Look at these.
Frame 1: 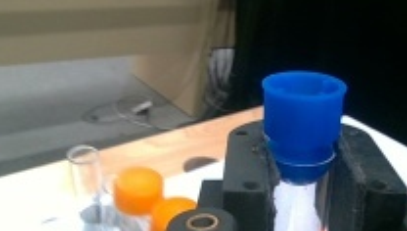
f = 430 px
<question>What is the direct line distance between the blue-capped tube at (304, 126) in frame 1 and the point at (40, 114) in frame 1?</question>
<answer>Approx. 1.95 m.</answer>
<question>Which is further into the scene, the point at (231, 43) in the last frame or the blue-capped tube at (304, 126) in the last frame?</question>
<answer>The point at (231, 43) in the last frame.</answer>
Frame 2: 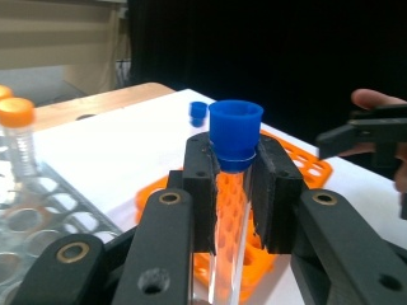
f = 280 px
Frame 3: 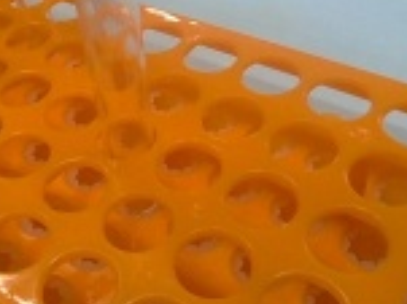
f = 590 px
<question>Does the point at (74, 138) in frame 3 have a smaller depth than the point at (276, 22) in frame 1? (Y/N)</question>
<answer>Y.</answer>
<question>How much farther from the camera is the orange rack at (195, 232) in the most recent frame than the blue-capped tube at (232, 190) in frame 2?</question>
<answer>0.05 m.</answer>
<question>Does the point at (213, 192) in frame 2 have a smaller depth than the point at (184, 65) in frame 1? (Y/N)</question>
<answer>Y.</answer>
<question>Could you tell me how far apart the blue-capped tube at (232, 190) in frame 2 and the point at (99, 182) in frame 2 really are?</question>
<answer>Approx. 0.26 m.</answer>
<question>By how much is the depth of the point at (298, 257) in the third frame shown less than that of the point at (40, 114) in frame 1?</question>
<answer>1.76 m.</answer>
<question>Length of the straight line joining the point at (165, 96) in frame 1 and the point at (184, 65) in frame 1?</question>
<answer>Approx. 0.25 m.</answer>
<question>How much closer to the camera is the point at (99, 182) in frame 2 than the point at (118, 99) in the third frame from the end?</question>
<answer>1.83 m.</answer>
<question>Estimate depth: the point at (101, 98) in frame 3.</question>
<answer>Approx. 0.19 m.</answer>
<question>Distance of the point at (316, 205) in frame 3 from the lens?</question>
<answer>Approx. 0.15 m.</answer>
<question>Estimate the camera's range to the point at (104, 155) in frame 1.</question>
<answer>Approx. 0.47 m.</answer>
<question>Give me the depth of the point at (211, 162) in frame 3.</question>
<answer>Approx. 0.17 m.</answer>
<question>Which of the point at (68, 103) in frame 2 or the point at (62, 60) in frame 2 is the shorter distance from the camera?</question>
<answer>The point at (68, 103) in frame 2.</answer>
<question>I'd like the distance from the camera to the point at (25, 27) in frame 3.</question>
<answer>Approx. 0.22 m.</answer>
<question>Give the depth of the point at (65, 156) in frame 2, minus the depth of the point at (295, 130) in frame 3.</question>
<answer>0.17 m.</answer>
